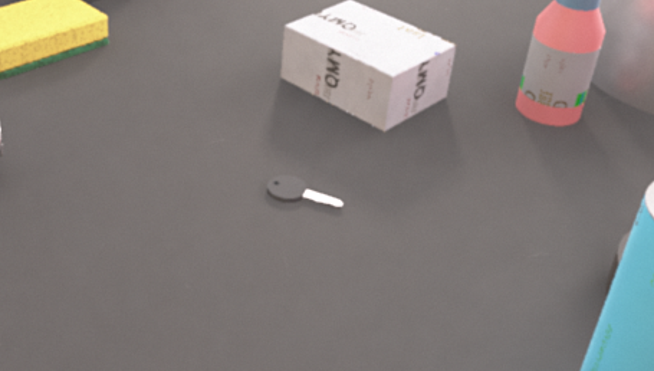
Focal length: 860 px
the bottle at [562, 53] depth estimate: 0.612 metres.
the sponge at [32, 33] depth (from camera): 0.633 metres.
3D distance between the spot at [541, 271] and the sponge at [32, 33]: 0.402 metres.
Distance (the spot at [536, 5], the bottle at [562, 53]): 0.233 metres.
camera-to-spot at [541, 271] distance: 0.508 metres.
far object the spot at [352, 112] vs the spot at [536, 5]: The spot at [536, 5].
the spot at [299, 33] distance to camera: 0.632 metres.
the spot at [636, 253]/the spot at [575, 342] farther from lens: The spot at [575, 342].
